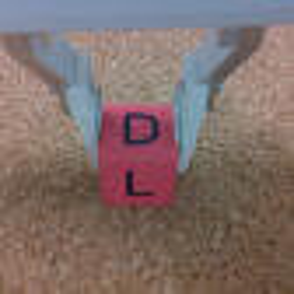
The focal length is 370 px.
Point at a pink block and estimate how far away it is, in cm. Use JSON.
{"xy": [138, 155], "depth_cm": 15.9}
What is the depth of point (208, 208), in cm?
17.9
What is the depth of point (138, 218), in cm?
17.4
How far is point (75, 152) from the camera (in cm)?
19.9
